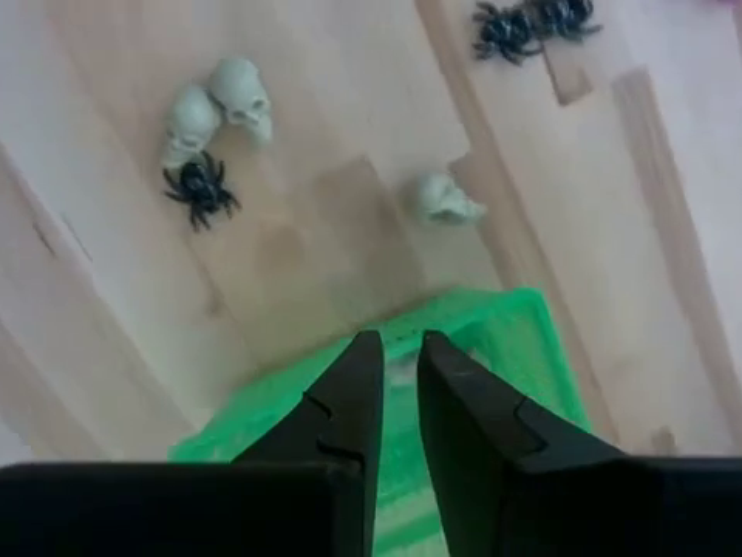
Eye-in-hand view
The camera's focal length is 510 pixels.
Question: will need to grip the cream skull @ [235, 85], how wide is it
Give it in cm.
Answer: Best guess: 1.8 centimeters.

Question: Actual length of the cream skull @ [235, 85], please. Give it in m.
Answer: Estimated 0.034 meters.

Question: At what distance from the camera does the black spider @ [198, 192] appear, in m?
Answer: About 0.212 meters.

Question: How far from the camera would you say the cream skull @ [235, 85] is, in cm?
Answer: It's roughly 19.3 centimeters from the lens.

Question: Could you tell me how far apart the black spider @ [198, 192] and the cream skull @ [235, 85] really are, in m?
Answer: ~0.047 meters

